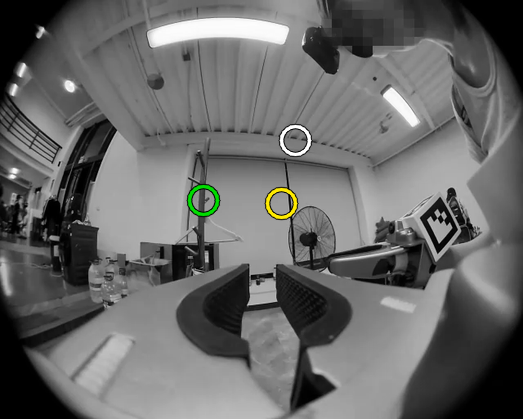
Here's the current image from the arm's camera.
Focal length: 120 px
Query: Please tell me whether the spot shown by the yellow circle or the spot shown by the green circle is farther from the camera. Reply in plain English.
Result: It would be the spot shown by the yellow circle.
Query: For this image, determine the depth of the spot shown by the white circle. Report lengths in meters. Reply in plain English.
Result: 2.14 m from the camera.
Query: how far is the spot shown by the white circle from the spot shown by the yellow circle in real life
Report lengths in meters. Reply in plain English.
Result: My estimate is 1.22 m.
